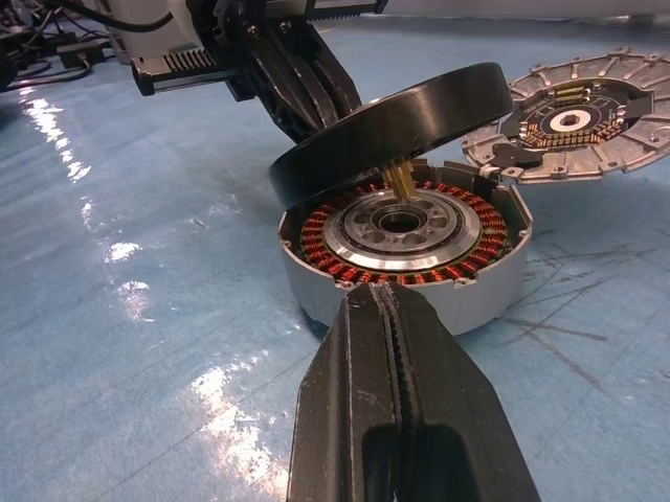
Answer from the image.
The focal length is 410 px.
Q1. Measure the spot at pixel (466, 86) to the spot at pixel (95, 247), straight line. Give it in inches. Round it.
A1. About 9 in

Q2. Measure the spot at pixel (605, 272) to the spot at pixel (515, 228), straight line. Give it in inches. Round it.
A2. About 2 in

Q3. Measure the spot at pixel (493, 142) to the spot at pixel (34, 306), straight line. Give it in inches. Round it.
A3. About 9 in

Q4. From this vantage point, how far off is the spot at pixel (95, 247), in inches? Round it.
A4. About 10 in

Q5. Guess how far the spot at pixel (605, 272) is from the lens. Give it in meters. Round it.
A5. About 0.17 m

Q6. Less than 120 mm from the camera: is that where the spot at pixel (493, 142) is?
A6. No

